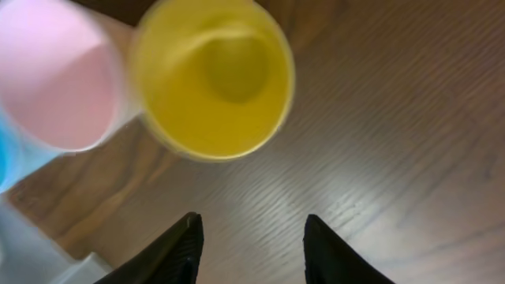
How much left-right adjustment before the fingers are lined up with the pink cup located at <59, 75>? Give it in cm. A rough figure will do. Left: 10 cm
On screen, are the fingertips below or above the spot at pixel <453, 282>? Above
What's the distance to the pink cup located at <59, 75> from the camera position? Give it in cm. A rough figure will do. 13 cm
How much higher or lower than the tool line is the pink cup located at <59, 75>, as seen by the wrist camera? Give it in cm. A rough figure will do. Up: 5 cm
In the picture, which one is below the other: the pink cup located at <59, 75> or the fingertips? The fingertips
